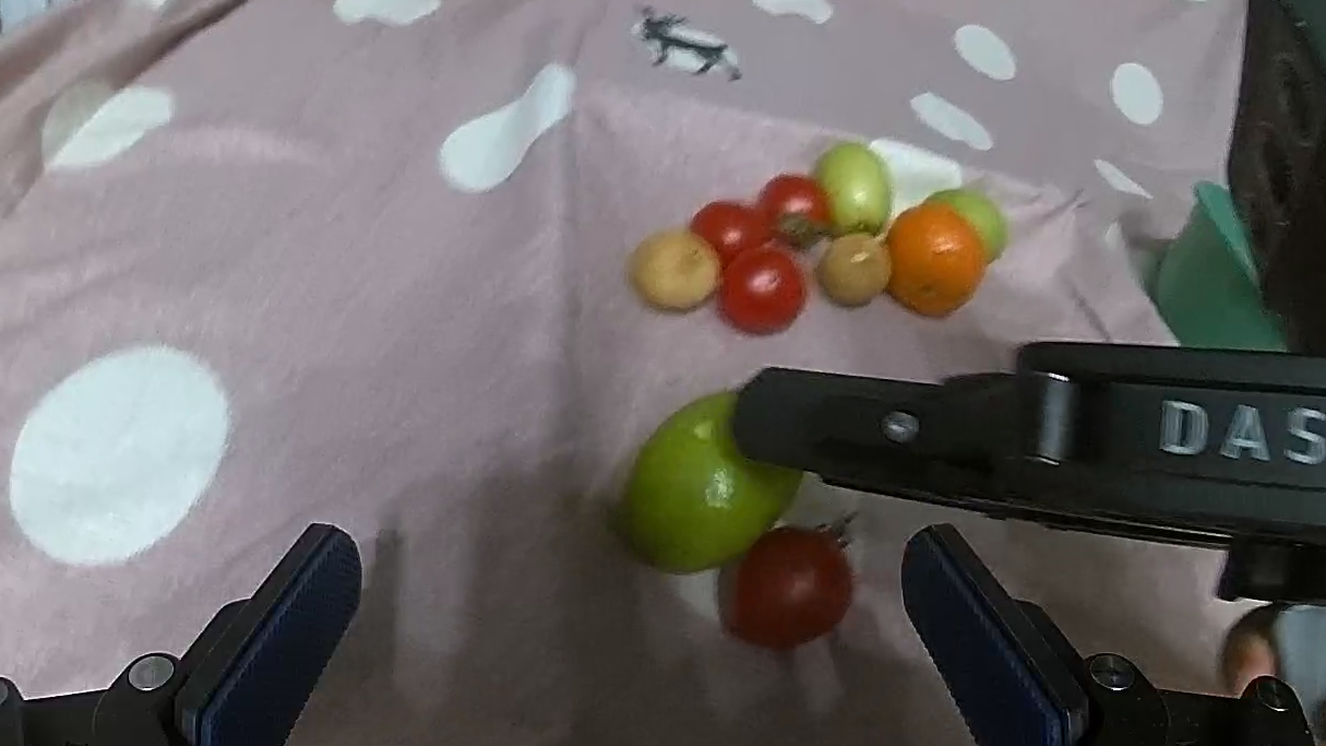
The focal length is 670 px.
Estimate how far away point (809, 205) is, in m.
0.249
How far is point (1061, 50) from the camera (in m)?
0.527
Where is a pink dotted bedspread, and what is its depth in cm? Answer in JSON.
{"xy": [254, 248], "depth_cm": 19.3}
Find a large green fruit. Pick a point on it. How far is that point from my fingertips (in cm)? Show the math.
Where the fingertips would meet: at (632, 510), depth ≈ 13.1 cm
Large green fruit: at (696, 505), depth ≈ 13.6 cm
Forward = object depth - fingertip depth = 13.6 - 13.1 = 0.5 cm
Right of the fingertips ≈ 1.3 cm
Down from the fingertips ≈ 0.0 cm
Total distance = sqrt(forward^2 + right^2 + down^2) = sqrt(0.5^2 + 1.3^2 + 0.0^2) = 1.4 cm
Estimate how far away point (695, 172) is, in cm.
26.2
